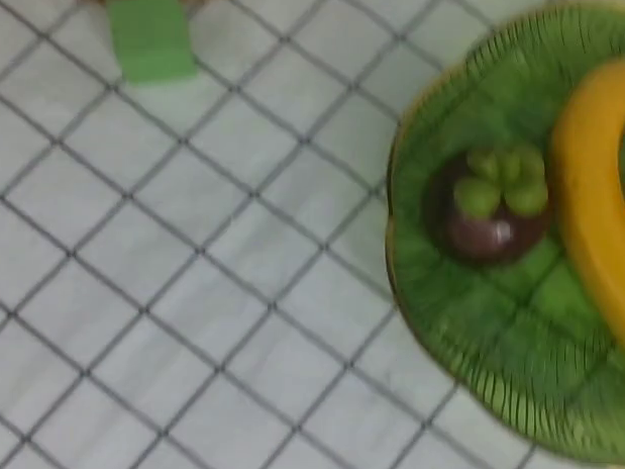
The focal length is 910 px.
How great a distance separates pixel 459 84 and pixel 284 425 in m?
0.20

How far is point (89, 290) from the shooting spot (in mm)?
490

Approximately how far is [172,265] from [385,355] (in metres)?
0.12

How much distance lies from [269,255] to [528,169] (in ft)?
0.48

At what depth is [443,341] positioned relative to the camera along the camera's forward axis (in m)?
0.43

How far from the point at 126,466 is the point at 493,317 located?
0.632 ft

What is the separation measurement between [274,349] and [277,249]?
0.05 m

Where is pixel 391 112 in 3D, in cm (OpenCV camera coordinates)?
(4.3, -6.7, 50.4)

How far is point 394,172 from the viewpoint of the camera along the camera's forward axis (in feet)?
1.50

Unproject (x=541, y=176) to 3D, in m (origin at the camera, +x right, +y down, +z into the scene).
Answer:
(0.107, -0.027, 0.420)

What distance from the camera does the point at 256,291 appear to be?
479 millimetres

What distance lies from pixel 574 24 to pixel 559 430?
0.703 ft

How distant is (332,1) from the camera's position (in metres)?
0.53

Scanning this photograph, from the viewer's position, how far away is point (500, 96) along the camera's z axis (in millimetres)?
475

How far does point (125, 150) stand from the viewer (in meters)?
0.52

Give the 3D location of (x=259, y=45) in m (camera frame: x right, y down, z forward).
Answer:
(-0.029, -0.106, 0.522)

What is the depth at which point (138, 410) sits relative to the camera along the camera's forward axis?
1.529ft

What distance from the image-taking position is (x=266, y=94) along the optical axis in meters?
0.51
